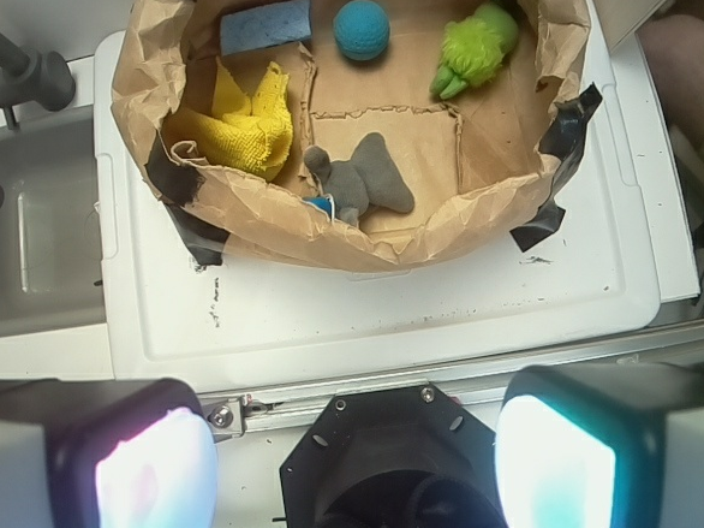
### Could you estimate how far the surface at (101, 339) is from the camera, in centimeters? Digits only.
28.4

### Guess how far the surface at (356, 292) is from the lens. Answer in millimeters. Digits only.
282

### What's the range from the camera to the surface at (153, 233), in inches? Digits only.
11.3

